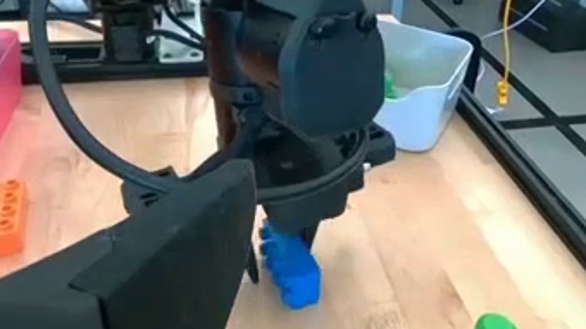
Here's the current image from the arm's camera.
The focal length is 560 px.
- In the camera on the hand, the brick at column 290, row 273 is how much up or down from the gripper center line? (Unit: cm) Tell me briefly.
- 19.5 centimeters down relative to the gripper axis.
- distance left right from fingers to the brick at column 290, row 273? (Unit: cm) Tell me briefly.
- For the brick at column 290, row 273: 6.8 centimeters to the left.
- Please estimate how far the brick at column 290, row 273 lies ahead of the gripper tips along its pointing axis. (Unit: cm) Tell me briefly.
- Roughly 21.1 centimeters.
